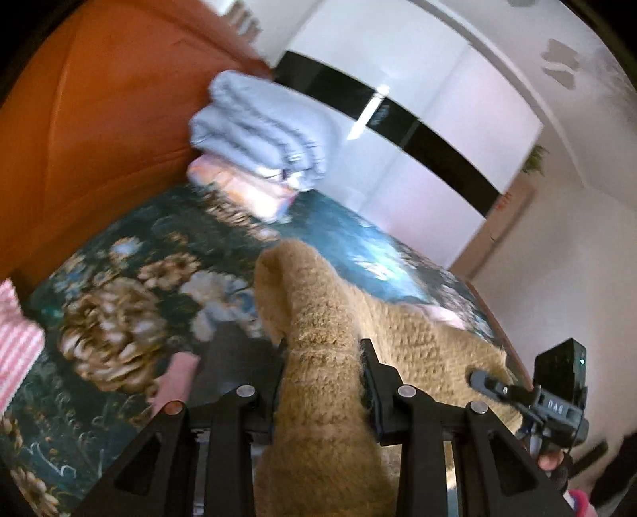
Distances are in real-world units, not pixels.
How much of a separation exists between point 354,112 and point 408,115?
0.393 metres

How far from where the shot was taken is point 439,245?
6.282ft

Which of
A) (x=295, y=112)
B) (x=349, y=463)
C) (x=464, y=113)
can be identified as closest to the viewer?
(x=349, y=463)

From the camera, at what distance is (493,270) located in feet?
8.289

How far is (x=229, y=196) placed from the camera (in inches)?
30.06

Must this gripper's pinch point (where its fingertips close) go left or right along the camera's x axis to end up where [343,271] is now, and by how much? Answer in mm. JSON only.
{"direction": "right", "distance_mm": 76}

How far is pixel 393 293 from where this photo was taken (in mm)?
915

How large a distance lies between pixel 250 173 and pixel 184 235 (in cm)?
29.4

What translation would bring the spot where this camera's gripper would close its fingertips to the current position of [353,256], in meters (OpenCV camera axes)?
(0.132, -0.129, 0.869)

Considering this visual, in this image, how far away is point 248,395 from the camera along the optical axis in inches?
3.02

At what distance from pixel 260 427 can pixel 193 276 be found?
491 millimetres

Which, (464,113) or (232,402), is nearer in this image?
(232,402)

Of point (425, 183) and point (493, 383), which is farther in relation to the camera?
point (425, 183)

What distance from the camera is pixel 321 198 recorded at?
4.585ft

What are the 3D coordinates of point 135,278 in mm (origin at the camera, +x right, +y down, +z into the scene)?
(-365, 0, 379)

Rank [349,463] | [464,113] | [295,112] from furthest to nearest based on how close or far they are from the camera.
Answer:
[464,113], [295,112], [349,463]

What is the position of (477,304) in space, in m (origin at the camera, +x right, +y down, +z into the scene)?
(1.141, 0.188, 1.523)

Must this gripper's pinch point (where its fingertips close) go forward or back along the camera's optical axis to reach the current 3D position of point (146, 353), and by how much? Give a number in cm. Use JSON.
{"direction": "forward", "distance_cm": 17.0}

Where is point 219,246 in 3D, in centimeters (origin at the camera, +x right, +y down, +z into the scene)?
(-26.9, -8.7, 60.1)

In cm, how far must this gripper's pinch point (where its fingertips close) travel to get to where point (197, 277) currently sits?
44.6

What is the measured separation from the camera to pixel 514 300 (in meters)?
2.134

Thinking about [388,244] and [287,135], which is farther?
[388,244]

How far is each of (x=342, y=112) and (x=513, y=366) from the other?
76.14 inches

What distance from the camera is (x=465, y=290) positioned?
160.6 cm

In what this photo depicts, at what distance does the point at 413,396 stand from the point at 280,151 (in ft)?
2.333

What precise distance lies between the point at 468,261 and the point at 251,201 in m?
3.088

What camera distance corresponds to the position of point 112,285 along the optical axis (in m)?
0.331
